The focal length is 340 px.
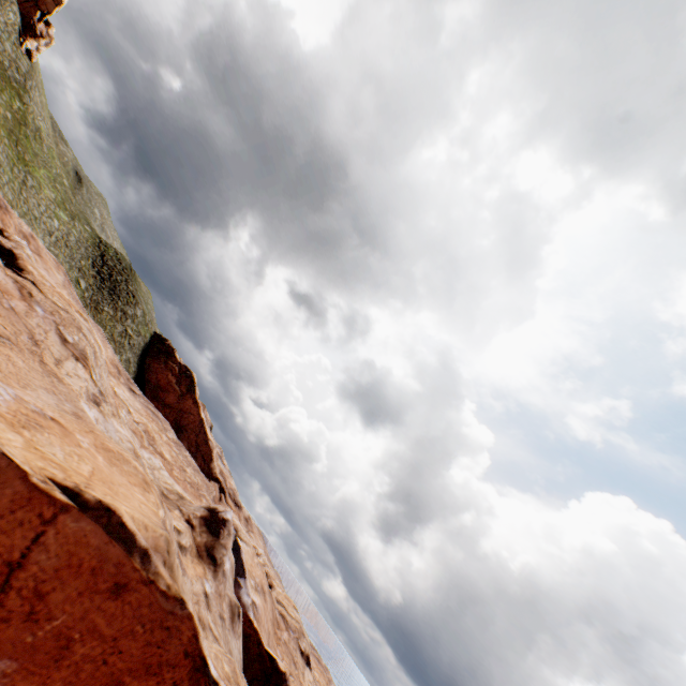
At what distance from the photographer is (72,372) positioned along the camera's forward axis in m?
17.6

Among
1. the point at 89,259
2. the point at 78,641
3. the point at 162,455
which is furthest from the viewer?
the point at 89,259

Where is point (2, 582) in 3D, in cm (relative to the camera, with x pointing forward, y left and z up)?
(747, 741, -522)

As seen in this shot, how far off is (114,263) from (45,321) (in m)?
40.5

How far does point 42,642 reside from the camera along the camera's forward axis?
7863 millimetres

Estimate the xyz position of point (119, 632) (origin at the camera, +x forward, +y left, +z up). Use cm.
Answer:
(874, 570, -739)

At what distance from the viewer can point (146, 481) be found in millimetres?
14000

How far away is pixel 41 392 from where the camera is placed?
512 inches

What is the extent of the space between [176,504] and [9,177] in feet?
116

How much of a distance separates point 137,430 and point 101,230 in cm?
6094

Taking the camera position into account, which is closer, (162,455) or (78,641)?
(78,641)

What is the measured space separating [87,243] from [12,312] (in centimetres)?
4015

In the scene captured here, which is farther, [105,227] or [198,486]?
[105,227]

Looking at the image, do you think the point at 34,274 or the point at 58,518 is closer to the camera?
the point at 58,518

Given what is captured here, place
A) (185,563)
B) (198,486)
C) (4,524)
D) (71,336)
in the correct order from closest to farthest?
(4,524)
(71,336)
(185,563)
(198,486)

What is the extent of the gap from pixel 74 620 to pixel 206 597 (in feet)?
47.7

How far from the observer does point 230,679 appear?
610 inches

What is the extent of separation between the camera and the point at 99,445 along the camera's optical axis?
1262 centimetres

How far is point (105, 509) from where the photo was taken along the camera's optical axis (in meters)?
8.84

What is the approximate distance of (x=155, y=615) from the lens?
9.29m

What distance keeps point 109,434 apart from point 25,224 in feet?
87.9

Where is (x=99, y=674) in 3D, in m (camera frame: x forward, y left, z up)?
(8.61, 6.12, -8.33)

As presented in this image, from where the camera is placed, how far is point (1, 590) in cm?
746
